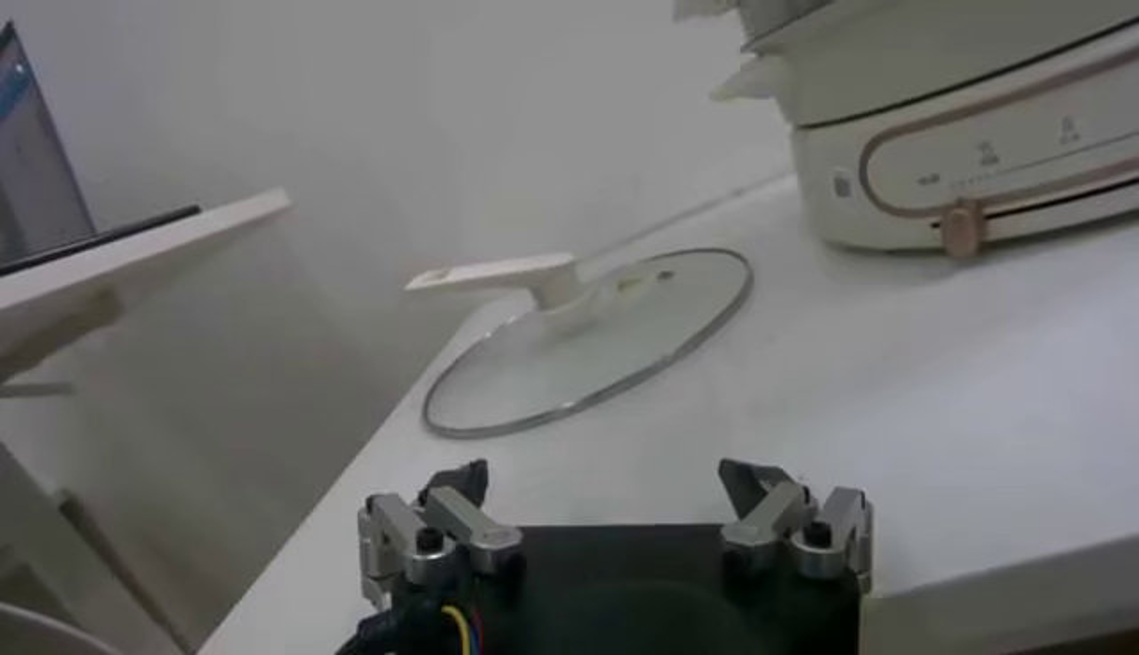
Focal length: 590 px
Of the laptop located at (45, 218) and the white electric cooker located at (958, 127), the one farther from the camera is the laptop.
